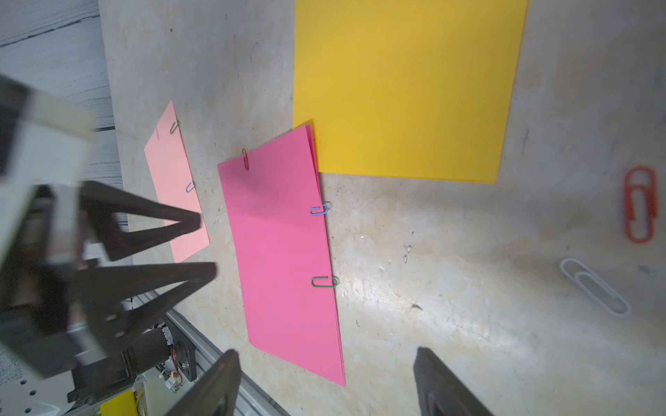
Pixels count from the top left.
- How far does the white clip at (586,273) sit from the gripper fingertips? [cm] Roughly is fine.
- 12 centimeters in a straight line.
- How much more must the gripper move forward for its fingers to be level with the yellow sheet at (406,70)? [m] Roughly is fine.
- About 0.10 meters, forward only.
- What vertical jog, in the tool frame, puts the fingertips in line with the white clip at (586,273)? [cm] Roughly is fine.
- You'd move 2 centimeters up.
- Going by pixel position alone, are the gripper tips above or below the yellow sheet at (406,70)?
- In the 2D image, the gripper tips are below the yellow sheet at (406,70).
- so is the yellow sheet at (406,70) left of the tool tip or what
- No.
